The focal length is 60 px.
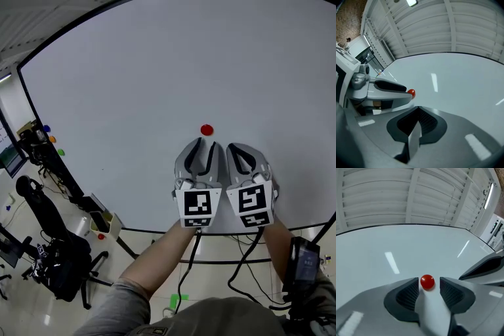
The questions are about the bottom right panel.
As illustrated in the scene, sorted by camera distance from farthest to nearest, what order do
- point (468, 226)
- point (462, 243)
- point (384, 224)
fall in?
point (468, 226) → point (384, 224) → point (462, 243)

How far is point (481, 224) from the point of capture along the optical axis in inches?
73.01

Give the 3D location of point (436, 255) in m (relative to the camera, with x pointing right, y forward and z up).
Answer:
(0.051, 0.180, -0.011)

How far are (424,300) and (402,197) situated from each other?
1582 millimetres

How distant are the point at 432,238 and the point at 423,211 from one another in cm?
142.8

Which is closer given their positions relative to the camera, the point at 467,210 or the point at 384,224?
the point at 384,224

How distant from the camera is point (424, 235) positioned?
26.9cm

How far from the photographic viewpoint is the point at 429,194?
1029 mm

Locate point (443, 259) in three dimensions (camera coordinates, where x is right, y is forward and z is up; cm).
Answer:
(6.9, 17.0, -2.4)

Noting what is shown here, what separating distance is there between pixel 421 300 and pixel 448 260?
132mm

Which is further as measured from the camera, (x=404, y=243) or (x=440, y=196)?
(x=440, y=196)

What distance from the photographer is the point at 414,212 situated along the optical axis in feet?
4.215

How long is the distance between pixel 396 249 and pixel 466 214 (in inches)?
109.77

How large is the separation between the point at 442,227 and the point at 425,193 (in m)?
1.302

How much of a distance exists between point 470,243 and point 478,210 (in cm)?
318.5

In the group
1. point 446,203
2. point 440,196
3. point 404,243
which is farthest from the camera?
point 446,203

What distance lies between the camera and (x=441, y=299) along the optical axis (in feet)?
0.331

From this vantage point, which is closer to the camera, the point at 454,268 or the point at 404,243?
the point at 454,268

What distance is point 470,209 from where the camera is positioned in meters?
1.472

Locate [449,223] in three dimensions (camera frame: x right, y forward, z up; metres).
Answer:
(1.023, 1.779, 0.991)

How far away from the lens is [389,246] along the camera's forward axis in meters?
0.189

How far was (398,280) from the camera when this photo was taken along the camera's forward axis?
0.118 m

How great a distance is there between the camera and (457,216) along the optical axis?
1.464 meters
